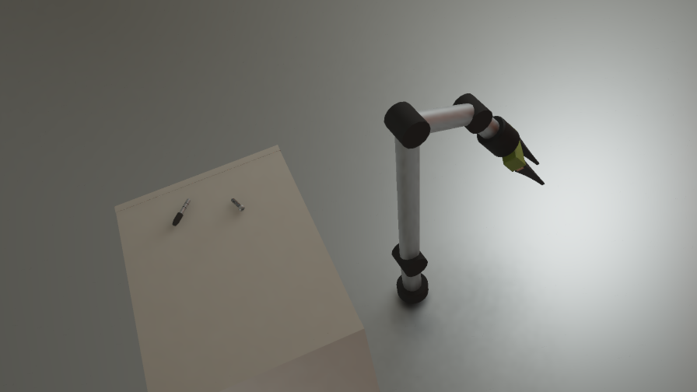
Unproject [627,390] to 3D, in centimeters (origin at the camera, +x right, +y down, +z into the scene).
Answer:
(59.6, 41.5, 127.8)

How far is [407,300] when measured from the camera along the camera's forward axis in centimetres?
147.0

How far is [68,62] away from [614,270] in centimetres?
210.3

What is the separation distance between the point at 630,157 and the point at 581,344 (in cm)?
61.2

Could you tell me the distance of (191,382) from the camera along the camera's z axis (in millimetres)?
741

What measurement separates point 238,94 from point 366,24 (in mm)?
565

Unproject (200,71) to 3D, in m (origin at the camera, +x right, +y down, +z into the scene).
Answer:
(-0.548, -0.462, 2.213)

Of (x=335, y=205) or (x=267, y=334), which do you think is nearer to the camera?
(x=267, y=334)

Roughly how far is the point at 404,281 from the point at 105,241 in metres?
0.901

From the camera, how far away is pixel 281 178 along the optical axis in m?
0.941

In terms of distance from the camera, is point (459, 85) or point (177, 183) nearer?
point (177, 183)

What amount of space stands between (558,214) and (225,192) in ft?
3.270

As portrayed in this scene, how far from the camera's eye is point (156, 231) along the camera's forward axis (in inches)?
35.67

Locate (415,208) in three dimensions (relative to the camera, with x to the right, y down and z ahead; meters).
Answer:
(0.137, 0.026, 1.227)

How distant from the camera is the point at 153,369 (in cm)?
76.0

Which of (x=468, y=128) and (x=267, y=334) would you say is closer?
(x=267, y=334)

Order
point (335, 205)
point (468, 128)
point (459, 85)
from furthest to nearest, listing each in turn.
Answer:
1. point (459, 85)
2. point (335, 205)
3. point (468, 128)

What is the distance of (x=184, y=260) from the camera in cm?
86.3

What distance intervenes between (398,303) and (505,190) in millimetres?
459

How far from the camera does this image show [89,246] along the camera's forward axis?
5.706 ft

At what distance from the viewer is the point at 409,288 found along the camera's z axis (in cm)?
145.6

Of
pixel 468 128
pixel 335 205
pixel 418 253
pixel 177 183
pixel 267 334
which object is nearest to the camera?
pixel 267 334

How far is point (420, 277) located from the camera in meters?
1.441
